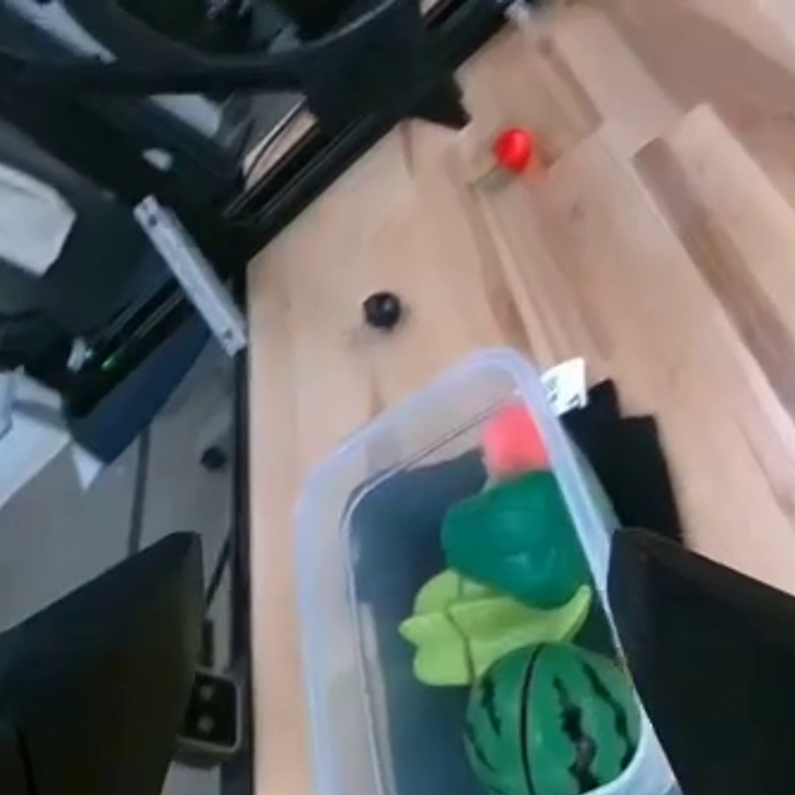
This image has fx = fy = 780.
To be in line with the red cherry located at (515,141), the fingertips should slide 9.0 centimetres right.
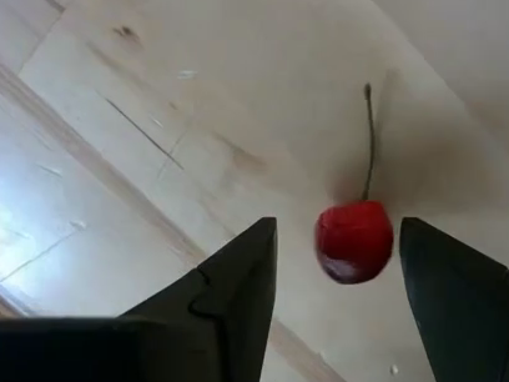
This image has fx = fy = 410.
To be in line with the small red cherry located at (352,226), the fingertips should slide 0.1 centimetres right.
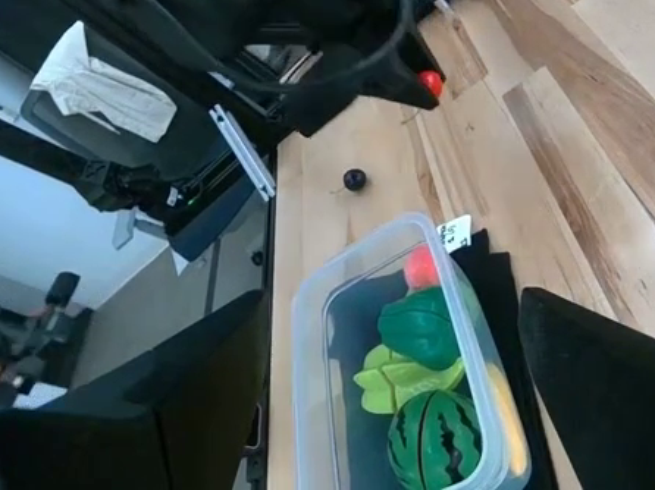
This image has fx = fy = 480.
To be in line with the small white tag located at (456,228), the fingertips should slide 6.9 centimetres right.
